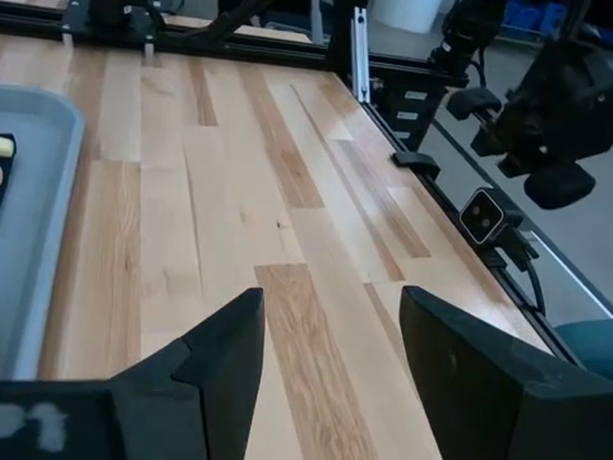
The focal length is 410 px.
What's the distance between point (124, 59) and point (510, 125)?
(A) 33.8 cm
(B) 50.2 cm
-> B
is point (115, 60) nearer to camera compared to point (130, 105)
(A) No
(B) Yes
-> A
What's the camera's distance to point (468, 322)?
(A) 5.1 cm
(B) 13.3 cm
(C) 8.2 cm
(D) 21.6 cm
-> C
Which is further off, point (124, 59) or point (448, 283)?
(A) point (448, 283)
(B) point (124, 59)
-> B
